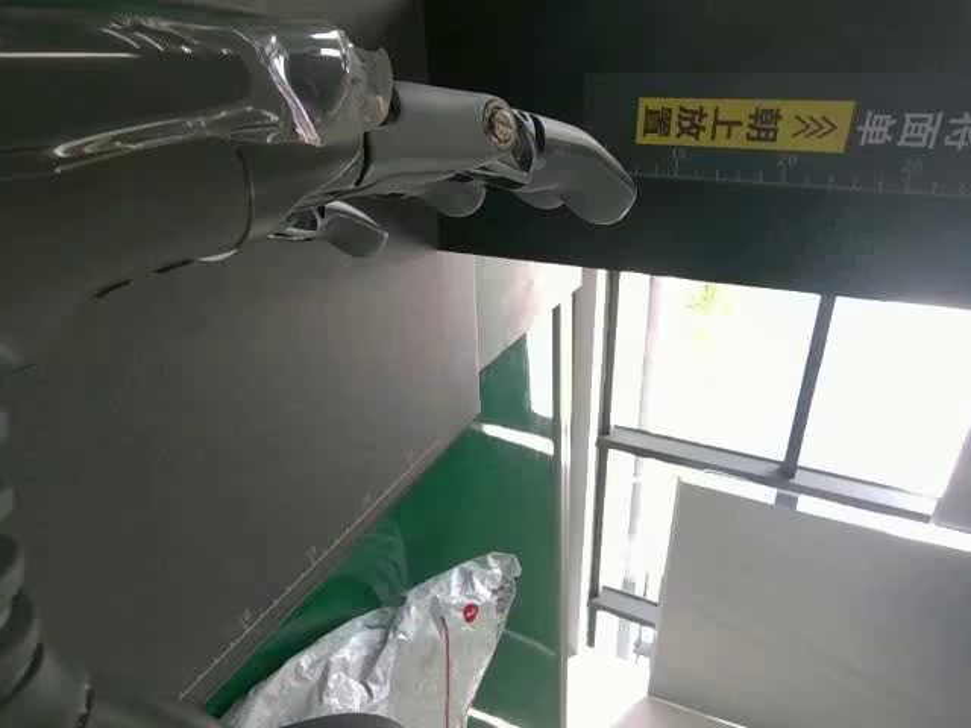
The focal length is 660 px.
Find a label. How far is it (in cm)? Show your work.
Pixel: (766, 125)
Endpoints: (636, 123), (850, 127)
Size in the image = sqrt((850 - 636)^2 + (127 - 123)^2) = 214 px
Physical size ≈ 9.9 cm
Distance = focal length * physical size / size in the image = 660 * 9.9 / 214 = 30.5 cm
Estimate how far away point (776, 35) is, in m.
0.29
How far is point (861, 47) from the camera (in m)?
0.28
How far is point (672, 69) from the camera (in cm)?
32.1
